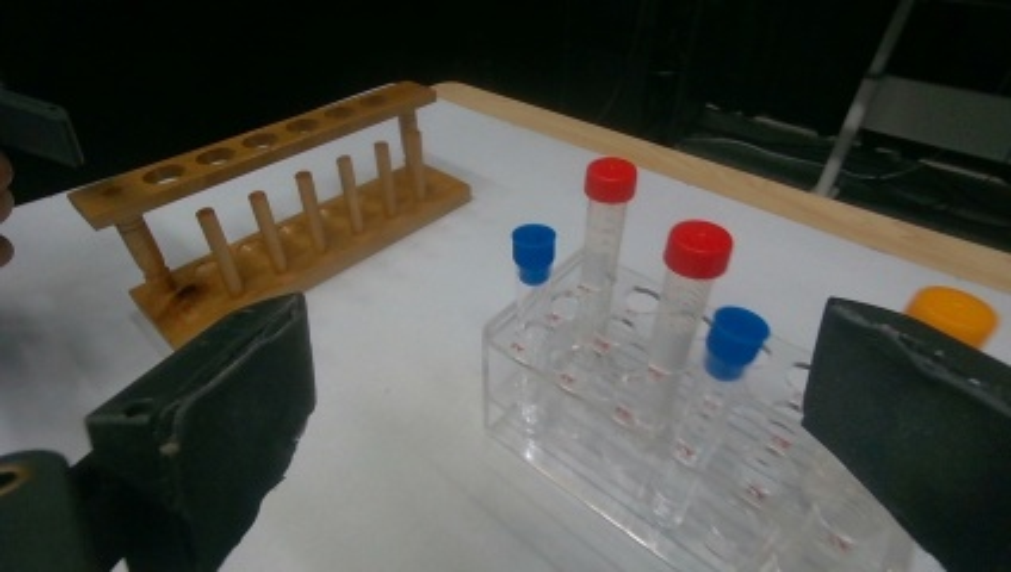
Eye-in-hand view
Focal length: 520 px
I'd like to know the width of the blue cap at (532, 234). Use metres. 0.015
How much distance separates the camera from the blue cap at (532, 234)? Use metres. 0.191
